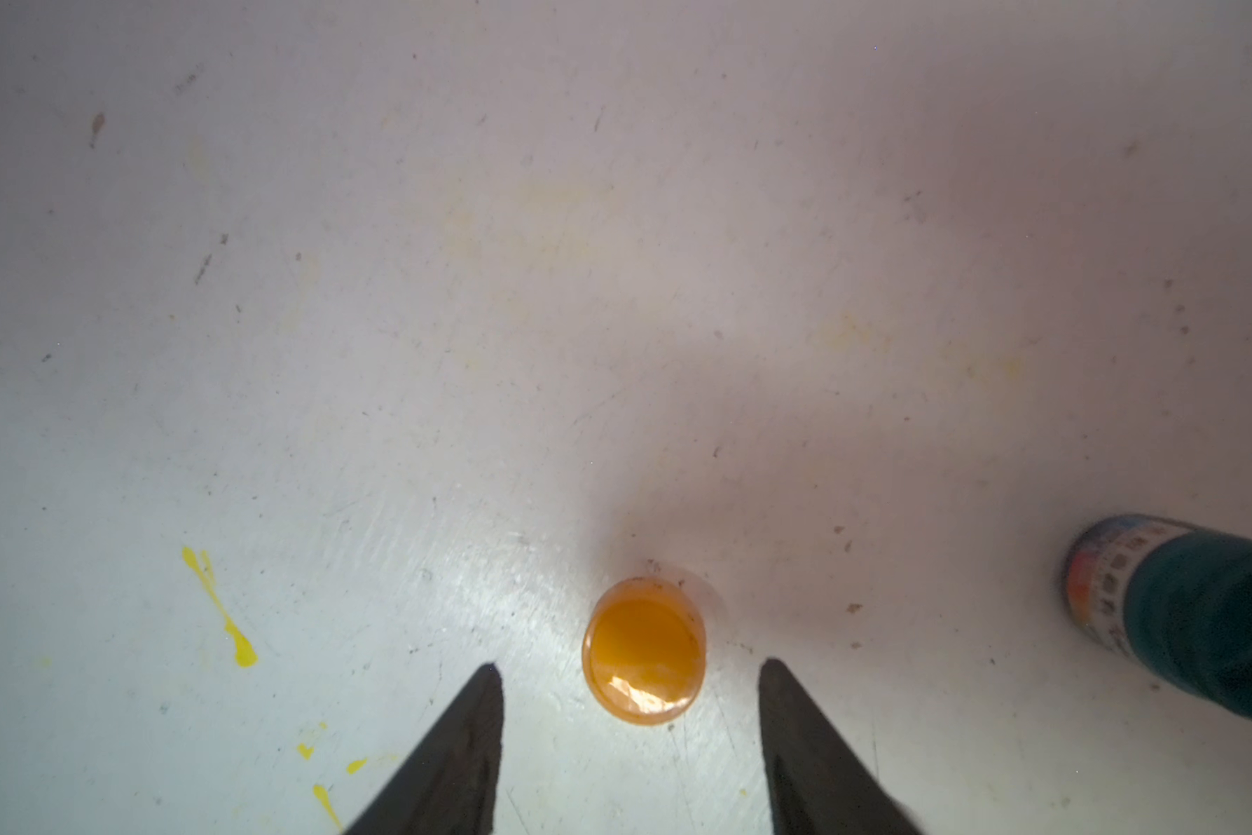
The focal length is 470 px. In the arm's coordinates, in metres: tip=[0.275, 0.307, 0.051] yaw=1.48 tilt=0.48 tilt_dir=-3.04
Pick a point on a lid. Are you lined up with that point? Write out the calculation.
Lid: at (644, 653)
Going straight down, the gripper lands at: (647, 633)
Offset right in the picture ~ -0.001 m
Offset up in the picture ~ -0.005 m
Picture right, in the arm's axes = (cos(yaw), sin(yaw)) = (cos(1.48), sin(1.48)) = (0.091, 0.996)
Picture up, in the arm's axes = (-sin(yaw), cos(yaw)) = (-0.996, 0.091)
Move = offset right * picture right + offset up * picture up = -0.001 * (0.091, 0.996) + (-0.005) * (-0.996, 0.091) = (0.005, -0.001) m
Target = tip + move = (0.275, 0.307) + (0.005, -0.001) = (0.280, 0.306) m
Distance to move = sqrt(0.005**2 + (-0.001)**2) = 0.005 m
Lined up (within 0.02 m)? 0.005 < 0.02, so yes
